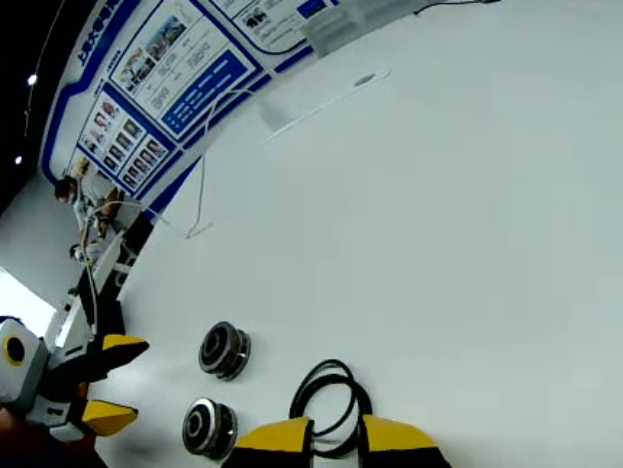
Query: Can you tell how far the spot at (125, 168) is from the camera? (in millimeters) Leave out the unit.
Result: 2977
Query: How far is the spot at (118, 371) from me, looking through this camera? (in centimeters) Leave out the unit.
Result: 36.9
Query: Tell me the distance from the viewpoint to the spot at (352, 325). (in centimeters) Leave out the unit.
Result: 16.4
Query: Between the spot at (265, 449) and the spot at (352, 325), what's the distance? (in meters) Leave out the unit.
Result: 0.101
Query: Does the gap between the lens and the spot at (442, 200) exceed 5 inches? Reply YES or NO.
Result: YES
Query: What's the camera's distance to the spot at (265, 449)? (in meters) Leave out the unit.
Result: 0.071
